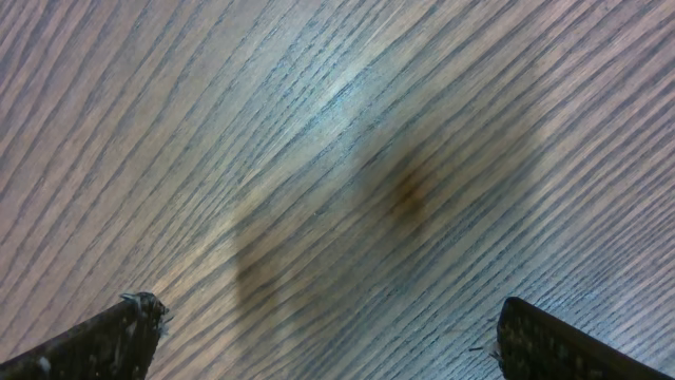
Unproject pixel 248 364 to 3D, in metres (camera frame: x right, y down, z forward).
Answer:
(-0.039, 0.079, 0.153)

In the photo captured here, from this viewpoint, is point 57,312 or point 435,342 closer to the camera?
point 435,342

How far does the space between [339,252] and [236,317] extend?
0.056 metres

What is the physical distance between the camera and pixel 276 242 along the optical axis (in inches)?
5.67

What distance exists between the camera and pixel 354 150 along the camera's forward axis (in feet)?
0.442

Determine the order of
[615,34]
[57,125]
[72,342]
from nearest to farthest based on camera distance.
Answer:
[72,342] < [615,34] < [57,125]

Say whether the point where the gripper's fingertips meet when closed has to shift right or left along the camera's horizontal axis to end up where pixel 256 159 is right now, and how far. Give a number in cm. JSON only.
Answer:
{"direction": "left", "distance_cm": 3.2}

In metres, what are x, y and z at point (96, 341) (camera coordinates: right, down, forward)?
(-0.048, 0.031, 0.069)

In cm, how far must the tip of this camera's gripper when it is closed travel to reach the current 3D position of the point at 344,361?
6.5

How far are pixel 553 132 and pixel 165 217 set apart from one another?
0.525 feet

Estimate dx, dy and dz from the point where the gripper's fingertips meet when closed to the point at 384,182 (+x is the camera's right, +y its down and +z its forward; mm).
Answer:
(20, -37, 40)

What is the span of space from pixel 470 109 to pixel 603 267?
0.254 ft

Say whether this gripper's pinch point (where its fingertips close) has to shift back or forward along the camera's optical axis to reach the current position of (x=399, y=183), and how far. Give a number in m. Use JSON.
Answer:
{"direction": "forward", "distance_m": 0.039}

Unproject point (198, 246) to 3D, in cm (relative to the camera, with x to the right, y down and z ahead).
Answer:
(-5.9, 2.5, 15.0)

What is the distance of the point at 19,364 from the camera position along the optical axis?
0.059 metres

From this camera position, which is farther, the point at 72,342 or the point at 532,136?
the point at 532,136

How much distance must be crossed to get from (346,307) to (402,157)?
66mm

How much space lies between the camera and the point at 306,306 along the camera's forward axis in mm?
146

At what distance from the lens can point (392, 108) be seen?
0.131 meters

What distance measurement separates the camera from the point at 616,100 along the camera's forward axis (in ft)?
0.392

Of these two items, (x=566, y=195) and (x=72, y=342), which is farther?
(x=566, y=195)

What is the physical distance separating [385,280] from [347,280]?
1.6 centimetres

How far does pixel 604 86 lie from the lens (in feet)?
0.392

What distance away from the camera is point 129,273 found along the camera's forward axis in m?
0.156

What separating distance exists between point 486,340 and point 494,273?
28 millimetres

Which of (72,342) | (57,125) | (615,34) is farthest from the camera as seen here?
(57,125)

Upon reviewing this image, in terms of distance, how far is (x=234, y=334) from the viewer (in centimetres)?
15.2
